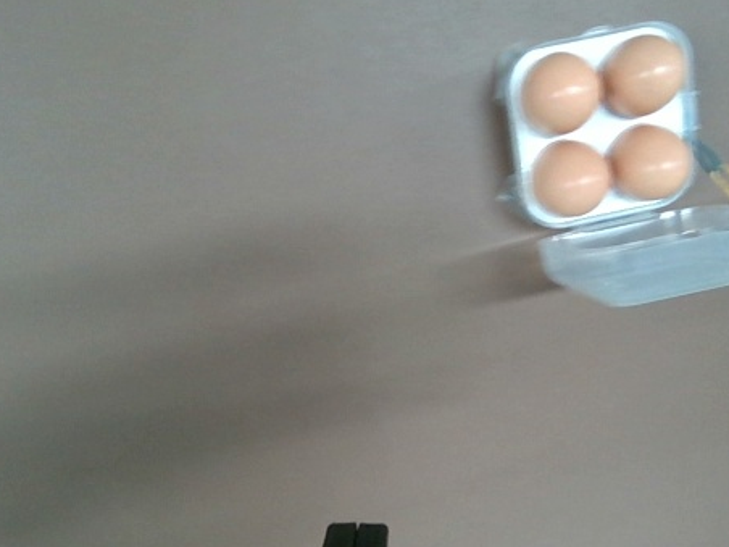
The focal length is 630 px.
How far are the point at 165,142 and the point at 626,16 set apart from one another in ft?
0.90

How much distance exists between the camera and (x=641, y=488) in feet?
1.44

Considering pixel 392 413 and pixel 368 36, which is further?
pixel 392 413

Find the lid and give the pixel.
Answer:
(670, 252)

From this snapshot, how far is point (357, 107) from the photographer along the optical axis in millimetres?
369

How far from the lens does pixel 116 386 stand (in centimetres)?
40.4

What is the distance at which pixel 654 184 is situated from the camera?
0.33m

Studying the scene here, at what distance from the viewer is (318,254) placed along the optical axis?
1.276ft

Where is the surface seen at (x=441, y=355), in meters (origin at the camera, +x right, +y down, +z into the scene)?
(0.051, 0.055, 0.408)

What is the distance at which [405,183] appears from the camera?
0.38 meters

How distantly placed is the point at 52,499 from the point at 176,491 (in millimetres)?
83

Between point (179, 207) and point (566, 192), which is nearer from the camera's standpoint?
point (566, 192)

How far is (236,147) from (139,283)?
10.2 centimetres

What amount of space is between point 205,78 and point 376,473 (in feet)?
0.90

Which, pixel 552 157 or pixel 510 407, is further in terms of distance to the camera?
pixel 510 407

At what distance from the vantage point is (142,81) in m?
0.36

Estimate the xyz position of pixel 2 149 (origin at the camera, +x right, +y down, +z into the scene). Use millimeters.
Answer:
(-204, -69, 368)

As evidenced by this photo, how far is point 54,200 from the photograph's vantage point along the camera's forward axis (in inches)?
14.78

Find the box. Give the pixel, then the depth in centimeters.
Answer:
(516,147), 34.6 centimeters
